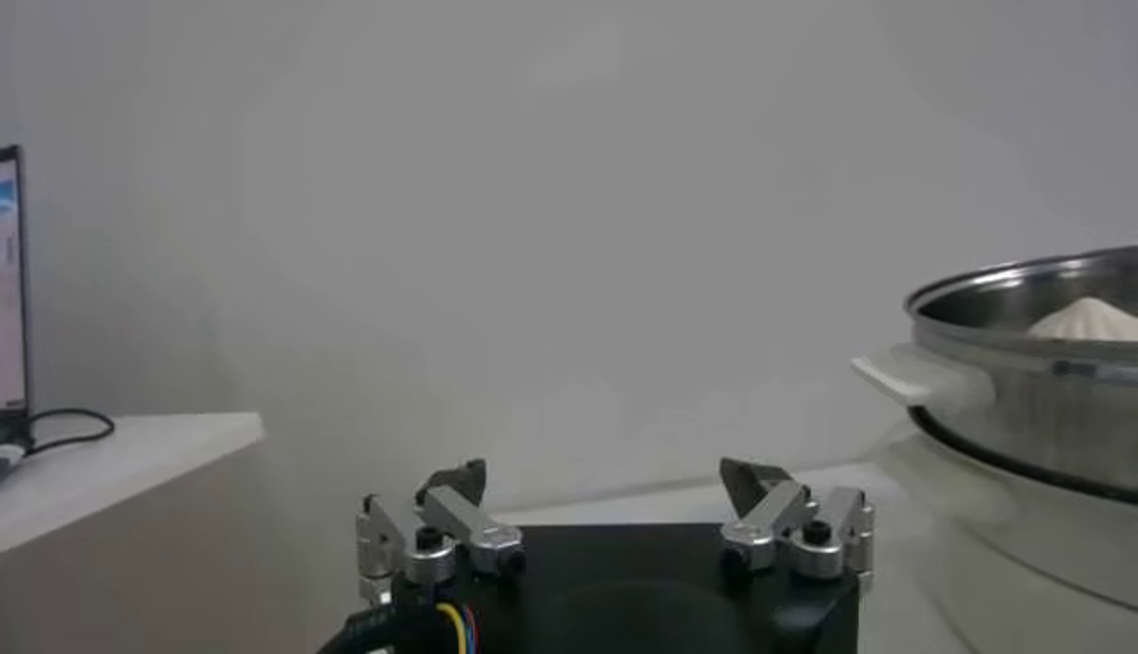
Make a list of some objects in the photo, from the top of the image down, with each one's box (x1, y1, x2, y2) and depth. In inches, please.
1. laptop: [0, 146, 32, 478], 19.9 in
2. metal steamer pot: [854, 247, 1138, 610], 11.2 in
3. black cable: [909, 407, 1138, 505], 14.3 in

